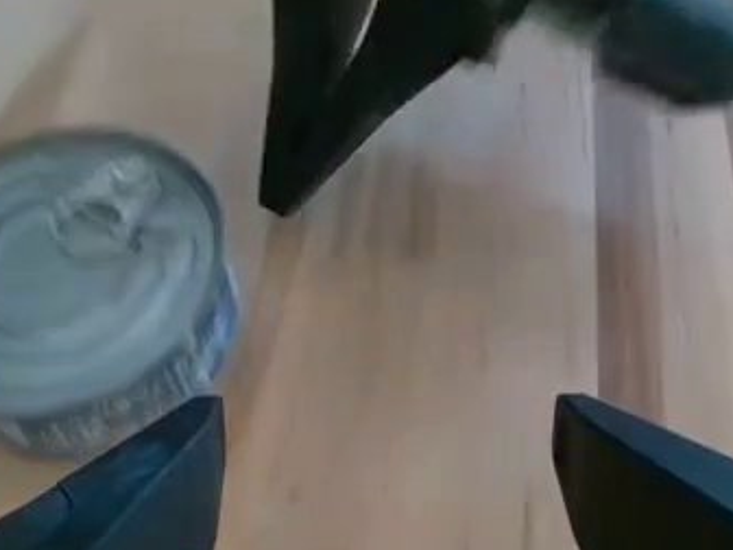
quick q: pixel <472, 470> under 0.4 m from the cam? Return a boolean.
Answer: true
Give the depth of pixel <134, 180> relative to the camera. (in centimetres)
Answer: It's roughly 18.9 cm from the lens.
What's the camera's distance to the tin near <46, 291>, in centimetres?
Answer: The camera is 16.9 cm from the tin near <46, 291>.
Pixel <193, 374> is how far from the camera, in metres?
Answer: 0.178 m, roughly.
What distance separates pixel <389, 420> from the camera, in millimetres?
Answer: Somewhere near 184 mm.
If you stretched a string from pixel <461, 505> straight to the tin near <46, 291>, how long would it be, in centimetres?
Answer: Close to 11.4 cm.
